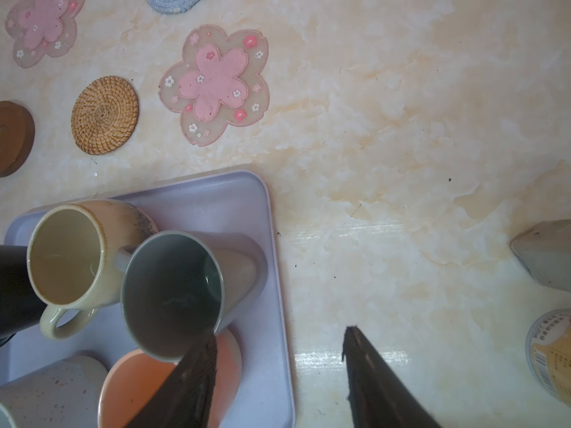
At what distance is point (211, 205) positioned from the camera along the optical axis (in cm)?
28.4

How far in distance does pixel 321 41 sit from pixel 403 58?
0.095 metres

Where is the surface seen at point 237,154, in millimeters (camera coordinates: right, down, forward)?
(-58, -68, 287)

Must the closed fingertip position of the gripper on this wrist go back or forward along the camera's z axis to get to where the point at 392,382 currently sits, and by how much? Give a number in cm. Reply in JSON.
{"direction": "back", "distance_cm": 2.8}

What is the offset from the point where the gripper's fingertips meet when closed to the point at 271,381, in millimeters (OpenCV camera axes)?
(-12, 116, 159)

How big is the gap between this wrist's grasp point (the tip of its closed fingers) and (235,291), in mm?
84

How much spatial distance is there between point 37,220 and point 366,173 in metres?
0.444

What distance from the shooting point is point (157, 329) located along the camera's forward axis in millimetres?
179

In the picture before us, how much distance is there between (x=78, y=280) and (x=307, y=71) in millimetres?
329

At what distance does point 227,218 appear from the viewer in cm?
27.9

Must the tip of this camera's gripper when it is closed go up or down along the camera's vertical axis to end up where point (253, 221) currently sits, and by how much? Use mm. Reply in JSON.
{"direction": "up", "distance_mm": 40}

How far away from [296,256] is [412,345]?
0.447ft

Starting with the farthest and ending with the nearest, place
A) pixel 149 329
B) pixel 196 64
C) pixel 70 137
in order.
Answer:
pixel 70 137, pixel 196 64, pixel 149 329

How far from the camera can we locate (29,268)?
0.706 feet

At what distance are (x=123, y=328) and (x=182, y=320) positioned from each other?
5.73 inches

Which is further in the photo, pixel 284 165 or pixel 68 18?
pixel 68 18

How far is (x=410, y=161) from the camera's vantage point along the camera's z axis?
0.828 feet

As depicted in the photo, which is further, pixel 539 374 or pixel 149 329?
pixel 539 374

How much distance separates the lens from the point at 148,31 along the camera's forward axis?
12.95 inches

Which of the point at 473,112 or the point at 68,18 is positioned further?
the point at 68,18

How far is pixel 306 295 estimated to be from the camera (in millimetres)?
259

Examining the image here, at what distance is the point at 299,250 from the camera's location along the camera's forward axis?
0.264m

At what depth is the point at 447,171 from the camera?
0.246m

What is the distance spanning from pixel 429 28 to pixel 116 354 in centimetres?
50.4

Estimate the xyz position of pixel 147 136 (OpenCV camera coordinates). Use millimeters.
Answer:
(-186, -98, 314)

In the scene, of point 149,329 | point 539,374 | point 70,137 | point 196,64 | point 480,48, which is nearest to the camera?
point 149,329

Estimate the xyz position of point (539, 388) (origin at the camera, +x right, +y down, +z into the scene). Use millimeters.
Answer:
(220, 142, 219)
